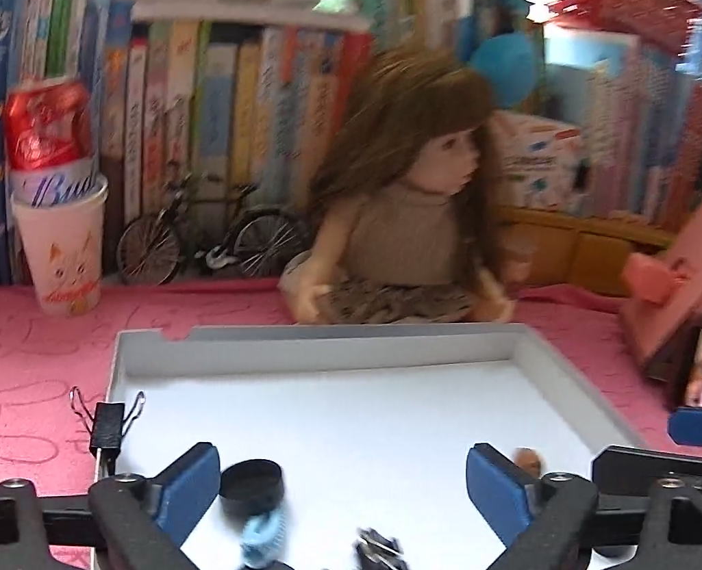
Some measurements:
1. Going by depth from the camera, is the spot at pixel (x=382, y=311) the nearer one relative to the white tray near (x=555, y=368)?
no
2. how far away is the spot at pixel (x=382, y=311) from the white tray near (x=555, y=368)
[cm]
roughly 14.9 centimetres
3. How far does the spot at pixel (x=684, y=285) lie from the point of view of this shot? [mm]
roughly 399 millimetres
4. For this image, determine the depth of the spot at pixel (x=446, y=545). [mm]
roughly 226 millimetres
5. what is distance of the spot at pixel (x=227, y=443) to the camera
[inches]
roughly 10.5 inches
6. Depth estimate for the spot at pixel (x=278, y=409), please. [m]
roughly 0.304 metres
